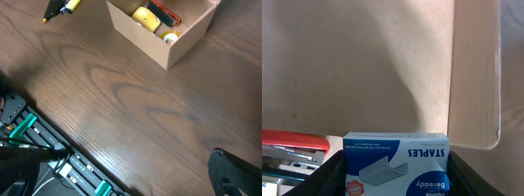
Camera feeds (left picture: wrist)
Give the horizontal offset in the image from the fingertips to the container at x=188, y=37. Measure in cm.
right: 13.6cm

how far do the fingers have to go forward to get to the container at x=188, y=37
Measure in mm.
311mm

